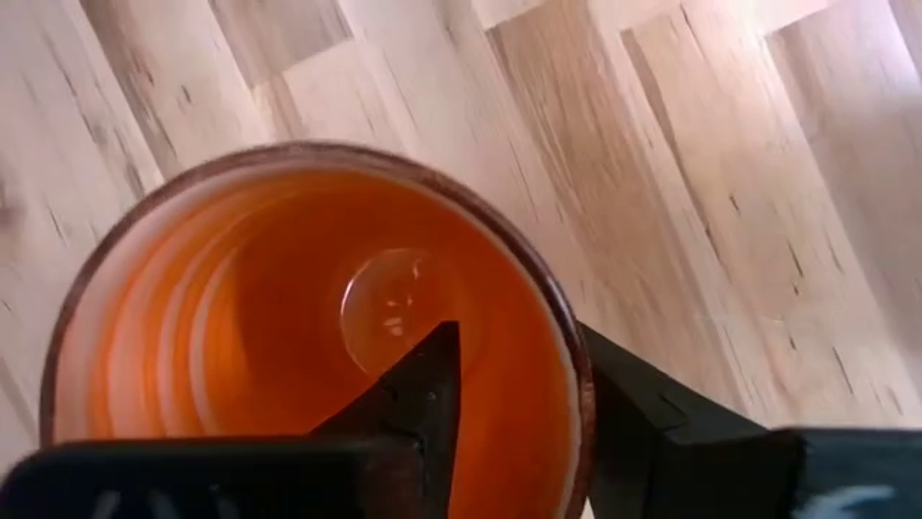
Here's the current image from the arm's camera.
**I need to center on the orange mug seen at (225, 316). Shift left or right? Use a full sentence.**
The side of the gripper that the orange mug is on is the left.

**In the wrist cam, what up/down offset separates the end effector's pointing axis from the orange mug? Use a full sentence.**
In the wrist camera image, the vertical offset of the orange mug from the gripper's pointing line is 0.2 inches up.

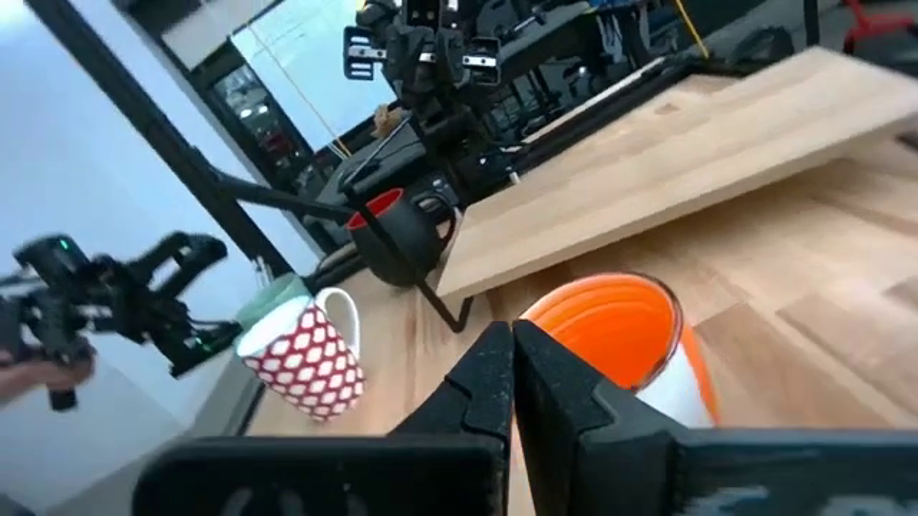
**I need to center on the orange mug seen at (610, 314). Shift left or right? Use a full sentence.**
The side of the gripper that the orange mug seen at (610, 314) is on is the right.

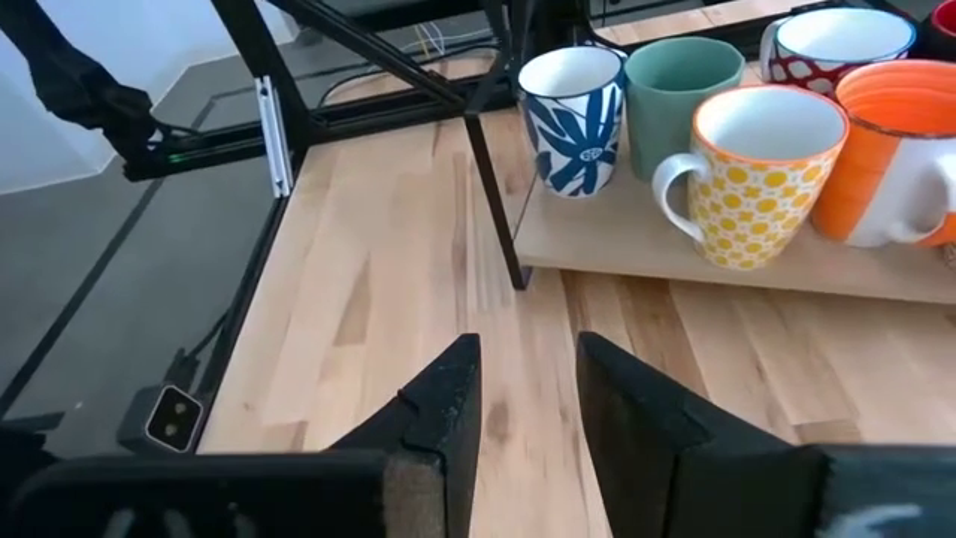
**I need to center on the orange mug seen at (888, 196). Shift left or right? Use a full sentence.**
The side of the gripper that the orange mug seen at (888, 196) is on is the right.

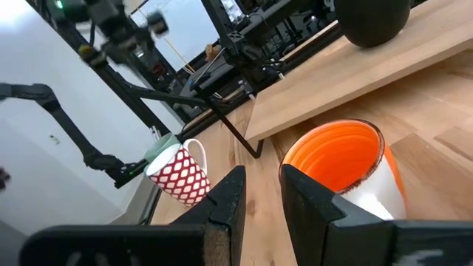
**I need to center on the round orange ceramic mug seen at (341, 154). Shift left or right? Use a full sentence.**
The side of the gripper that the round orange ceramic mug seen at (341, 154) is on is the right.

